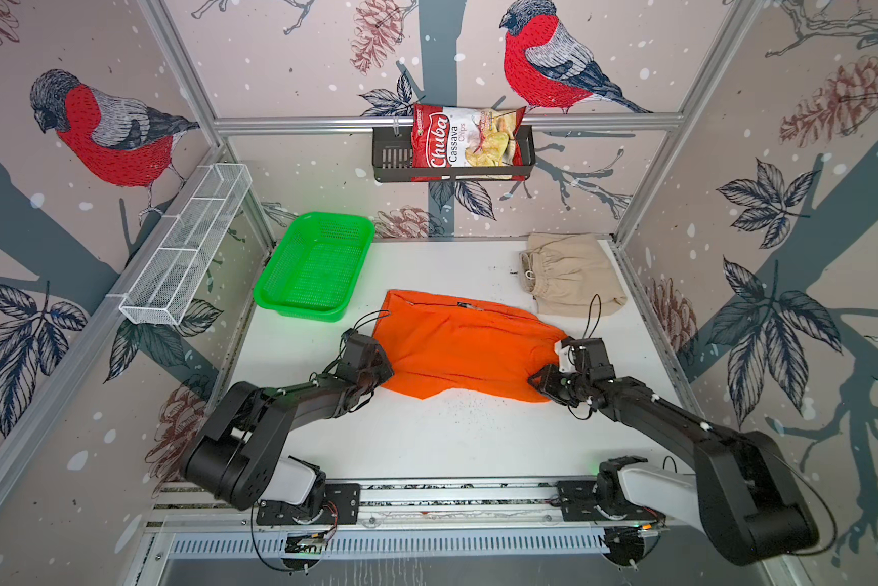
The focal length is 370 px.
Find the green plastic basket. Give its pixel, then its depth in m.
(315, 272), 1.150 m
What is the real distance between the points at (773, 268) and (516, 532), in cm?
71.4
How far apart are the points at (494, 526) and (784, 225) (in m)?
0.80
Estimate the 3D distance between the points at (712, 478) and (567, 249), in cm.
81.1
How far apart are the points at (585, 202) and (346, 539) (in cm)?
109.3
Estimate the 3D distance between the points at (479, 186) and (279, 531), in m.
0.99
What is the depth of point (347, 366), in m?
0.73
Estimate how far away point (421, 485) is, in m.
0.78
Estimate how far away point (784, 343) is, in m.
0.69
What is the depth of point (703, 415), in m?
0.91
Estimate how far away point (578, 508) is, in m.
0.74
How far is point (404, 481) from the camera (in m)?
0.78
